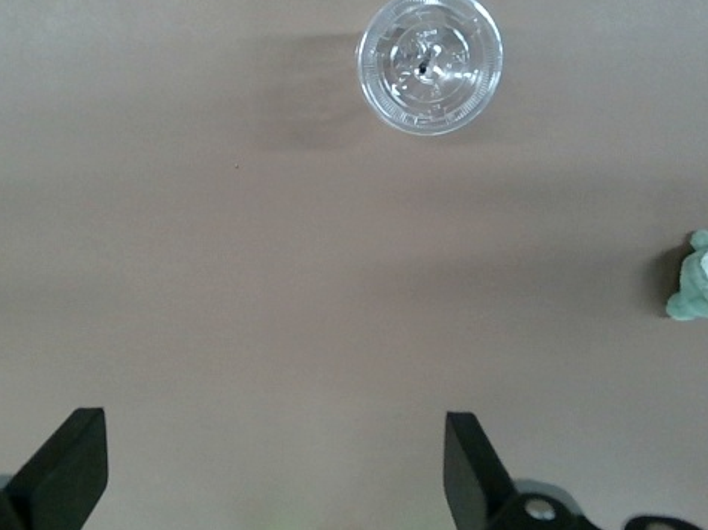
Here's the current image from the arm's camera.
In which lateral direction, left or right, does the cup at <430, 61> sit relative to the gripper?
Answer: right
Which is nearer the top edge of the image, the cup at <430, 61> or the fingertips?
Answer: the cup at <430, 61>
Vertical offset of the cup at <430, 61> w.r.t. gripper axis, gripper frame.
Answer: up 138 mm
